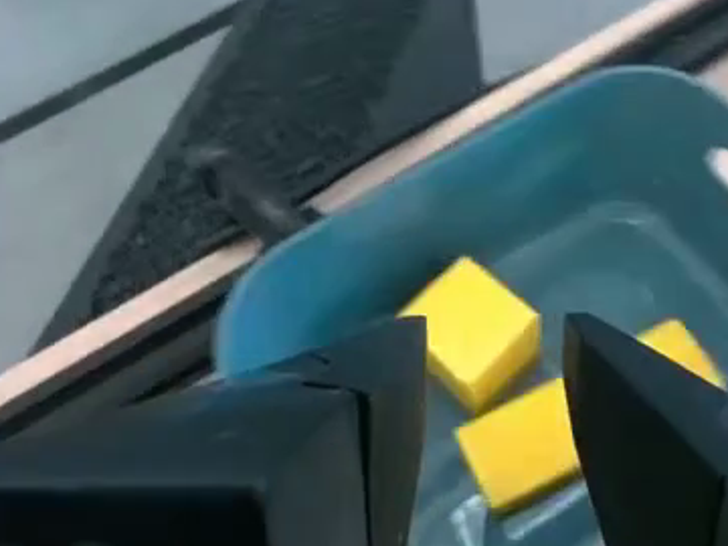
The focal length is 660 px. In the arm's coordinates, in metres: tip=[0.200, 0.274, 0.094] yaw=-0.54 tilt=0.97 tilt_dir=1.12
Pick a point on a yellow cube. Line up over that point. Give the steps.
Yellow cube: pixel (472, 330)
Spot straight below the gripper: (511, 484)
Gap right in the image: about -0.009 m
Gap up in the image: about 0.038 m
Image right, in the arm's axes = (cos(yaw), sin(yaw)) = (cos(-0.54), sin(-0.54)) = (0.858, -0.514)
Image up, in the arm's axes = (-sin(yaw), cos(yaw)) = (0.514, 0.858)
Move = gap right * image right + gap up * image up = -0.009 * (0.858, -0.514) + 0.038 * (0.514, 0.858) = (0.012, 0.037) m
Goal = tip + move = (0.200, 0.274) + (0.012, 0.037) = (0.212, 0.311) m
Length of the move = sqrt(0.012^2 + 0.037^2) = 0.039 m
Lined up before the move (within 0.02 m)? 0.039 >= 0.02, so no
